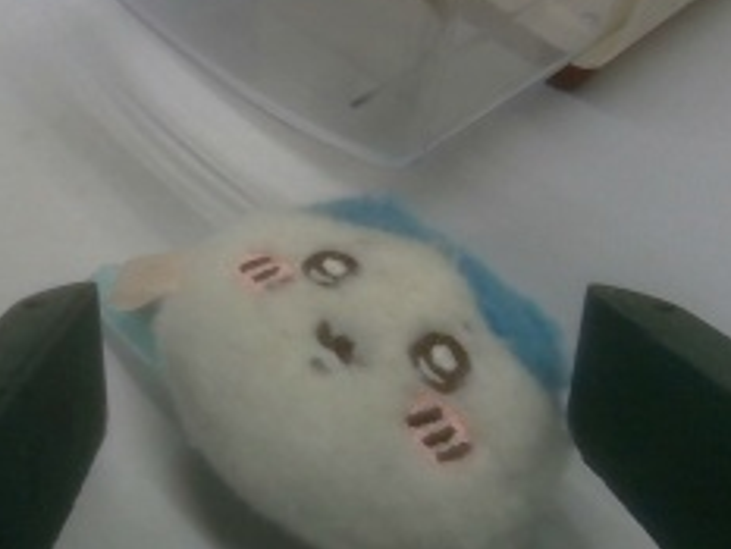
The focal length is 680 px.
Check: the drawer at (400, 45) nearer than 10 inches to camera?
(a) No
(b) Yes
b

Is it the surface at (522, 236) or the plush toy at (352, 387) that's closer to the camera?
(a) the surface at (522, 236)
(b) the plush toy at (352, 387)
b

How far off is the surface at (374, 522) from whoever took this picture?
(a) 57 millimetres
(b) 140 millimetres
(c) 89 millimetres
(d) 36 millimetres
c

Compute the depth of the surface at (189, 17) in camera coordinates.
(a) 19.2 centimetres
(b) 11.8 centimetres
a

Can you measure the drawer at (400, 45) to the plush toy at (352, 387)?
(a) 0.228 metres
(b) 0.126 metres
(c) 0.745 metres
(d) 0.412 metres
b

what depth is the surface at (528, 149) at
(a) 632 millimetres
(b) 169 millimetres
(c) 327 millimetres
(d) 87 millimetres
b

